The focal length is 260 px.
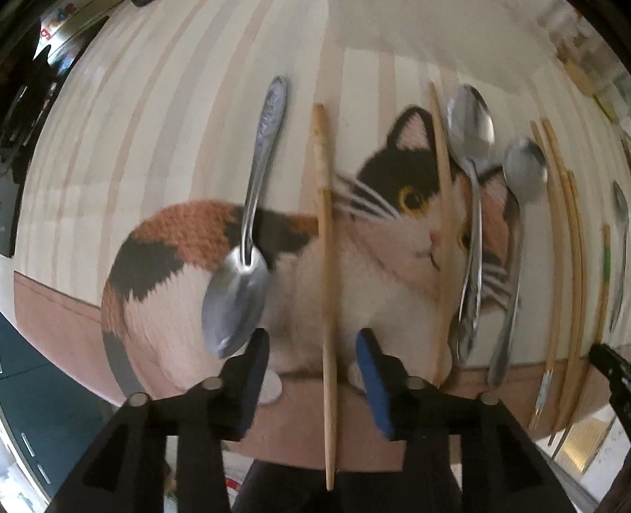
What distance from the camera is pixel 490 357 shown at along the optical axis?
126mm

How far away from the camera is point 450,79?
0.134 m

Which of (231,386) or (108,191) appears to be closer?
(231,386)

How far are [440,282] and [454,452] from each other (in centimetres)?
12.9

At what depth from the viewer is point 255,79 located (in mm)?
138

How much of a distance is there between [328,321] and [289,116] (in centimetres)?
11.7

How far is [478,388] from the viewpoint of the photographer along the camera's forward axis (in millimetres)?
125

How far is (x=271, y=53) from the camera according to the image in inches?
5.48

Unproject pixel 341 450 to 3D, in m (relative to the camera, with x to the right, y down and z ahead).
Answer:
(0.017, 0.119, 0.126)

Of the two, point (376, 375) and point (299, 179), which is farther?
point (299, 179)

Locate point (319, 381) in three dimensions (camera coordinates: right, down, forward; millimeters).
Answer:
(3, 68, 129)

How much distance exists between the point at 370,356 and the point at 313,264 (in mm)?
55

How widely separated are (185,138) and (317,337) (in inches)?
5.67

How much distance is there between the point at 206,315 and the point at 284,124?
4.52 inches

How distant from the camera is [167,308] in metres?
0.133

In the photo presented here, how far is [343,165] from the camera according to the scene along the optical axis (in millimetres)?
133

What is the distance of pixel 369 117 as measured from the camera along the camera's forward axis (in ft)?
0.441

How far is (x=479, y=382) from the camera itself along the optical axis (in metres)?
0.125

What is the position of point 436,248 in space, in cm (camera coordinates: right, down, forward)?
(6.5, -0.5, 12.9)

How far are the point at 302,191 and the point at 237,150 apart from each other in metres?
0.046
